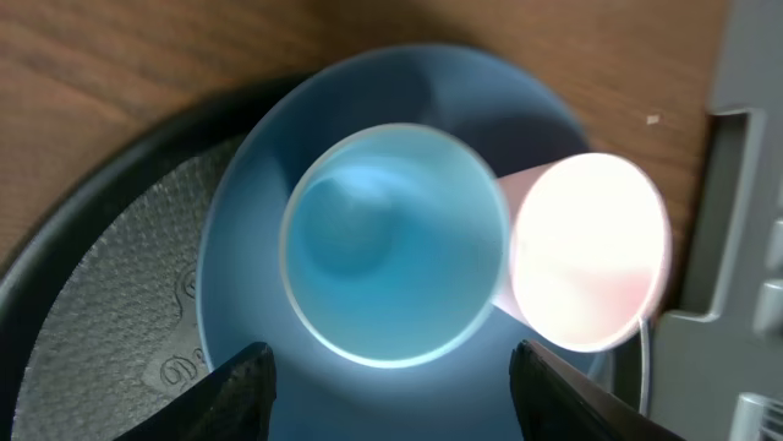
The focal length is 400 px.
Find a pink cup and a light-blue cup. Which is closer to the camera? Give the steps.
Pink cup: pixel (592, 250), depth ~ 15.3 cm
Light-blue cup: pixel (394, 245), depth ~ 19.9 cm
Depths: 15.3 < 19.9
Closer to the camera: pink cup
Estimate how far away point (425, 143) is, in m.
0.136
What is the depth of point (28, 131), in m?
0.163
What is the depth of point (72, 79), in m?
0.167
